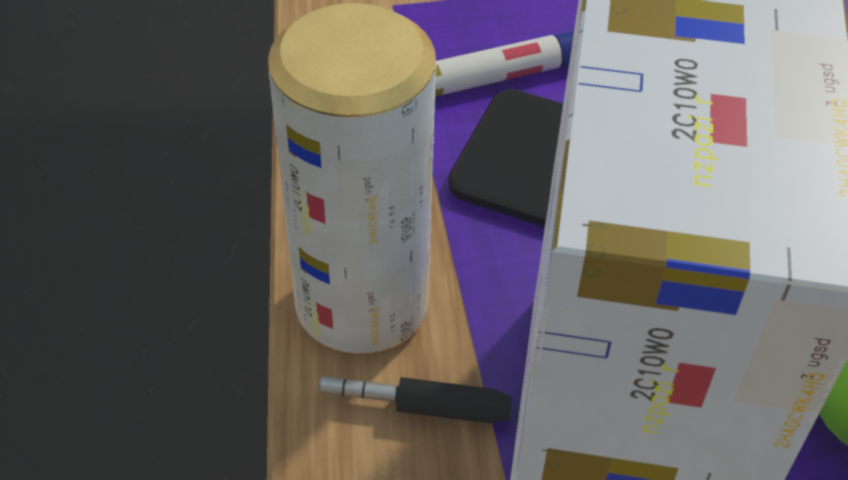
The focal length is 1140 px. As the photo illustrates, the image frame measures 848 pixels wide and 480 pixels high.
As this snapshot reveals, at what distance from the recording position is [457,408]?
0.418 m

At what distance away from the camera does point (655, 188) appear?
216mm

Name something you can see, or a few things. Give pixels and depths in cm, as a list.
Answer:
- plug [428,398]: 41.8 cm

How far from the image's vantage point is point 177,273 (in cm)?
168.3

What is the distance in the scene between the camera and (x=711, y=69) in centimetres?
23.8

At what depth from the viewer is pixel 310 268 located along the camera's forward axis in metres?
0.410

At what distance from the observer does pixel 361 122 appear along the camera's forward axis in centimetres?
34.8

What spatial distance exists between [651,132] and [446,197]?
0.277 metres

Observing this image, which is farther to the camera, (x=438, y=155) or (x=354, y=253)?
(x=438, y=155)

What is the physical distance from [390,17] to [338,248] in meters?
0.081

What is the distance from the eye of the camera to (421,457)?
1.366 ft

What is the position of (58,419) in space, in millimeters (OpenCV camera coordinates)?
(-486, 239, 1518)

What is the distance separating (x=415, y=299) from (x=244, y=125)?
4.930 feet

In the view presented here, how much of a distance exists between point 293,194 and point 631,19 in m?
0.167

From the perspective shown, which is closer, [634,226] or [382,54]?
[634,226]

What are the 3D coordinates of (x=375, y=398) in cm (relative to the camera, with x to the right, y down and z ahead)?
(-1.8, 5.9, 42.4)

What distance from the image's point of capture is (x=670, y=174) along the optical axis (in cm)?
21.8

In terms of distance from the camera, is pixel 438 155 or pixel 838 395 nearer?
pixel 838 395
